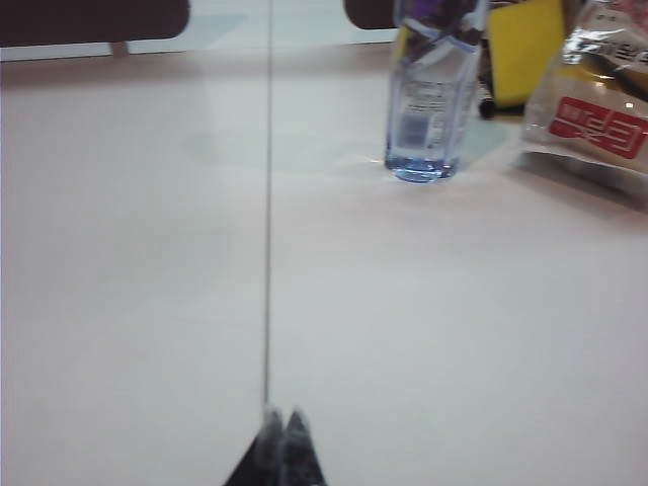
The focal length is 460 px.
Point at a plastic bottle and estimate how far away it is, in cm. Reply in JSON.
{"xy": [439, 34], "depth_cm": 30.2}
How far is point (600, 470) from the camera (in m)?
0.194
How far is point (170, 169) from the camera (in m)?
0.392
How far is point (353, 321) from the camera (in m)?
0.259
